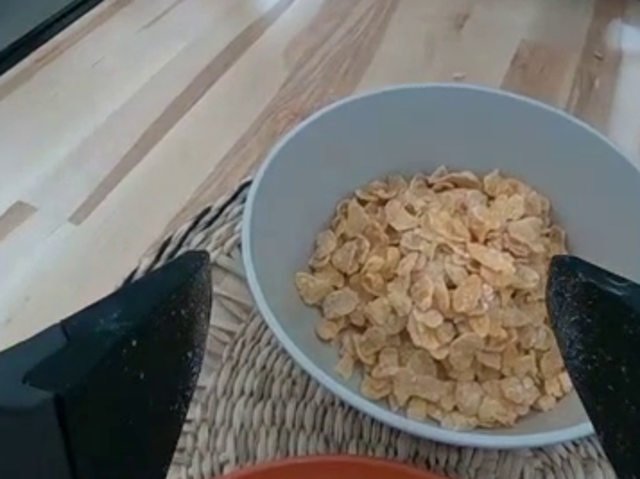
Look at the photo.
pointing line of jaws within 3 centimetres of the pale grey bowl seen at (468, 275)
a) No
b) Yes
a
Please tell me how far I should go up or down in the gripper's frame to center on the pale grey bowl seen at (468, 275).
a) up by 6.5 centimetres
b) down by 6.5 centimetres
b
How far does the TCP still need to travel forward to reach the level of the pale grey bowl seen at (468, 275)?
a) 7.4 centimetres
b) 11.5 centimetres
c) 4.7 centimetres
b
